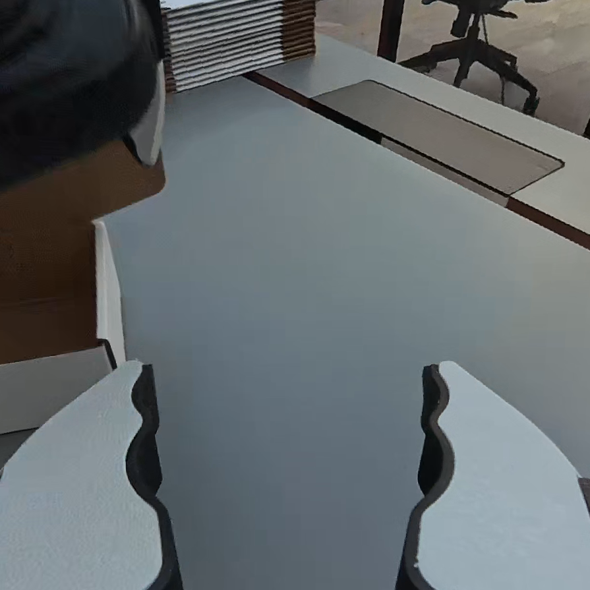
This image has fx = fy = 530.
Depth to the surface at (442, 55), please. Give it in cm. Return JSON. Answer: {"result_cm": 262.1}
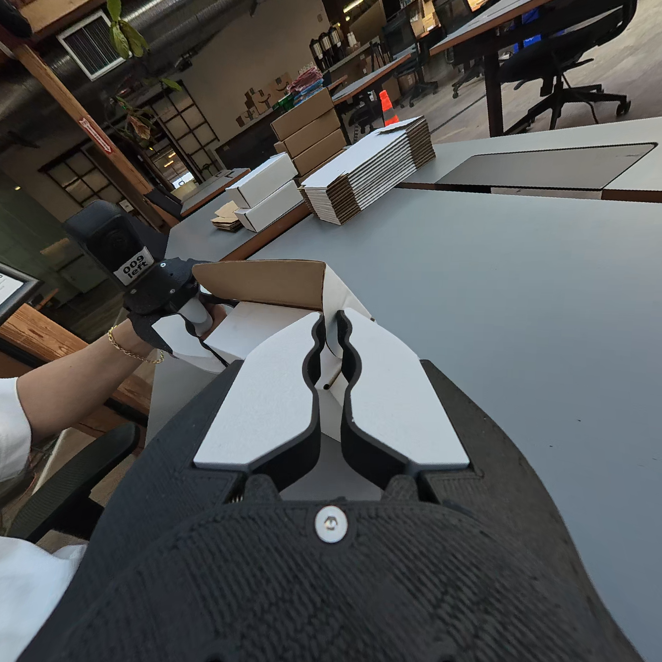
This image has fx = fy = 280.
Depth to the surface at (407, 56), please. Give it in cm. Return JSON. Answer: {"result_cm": 264.7}
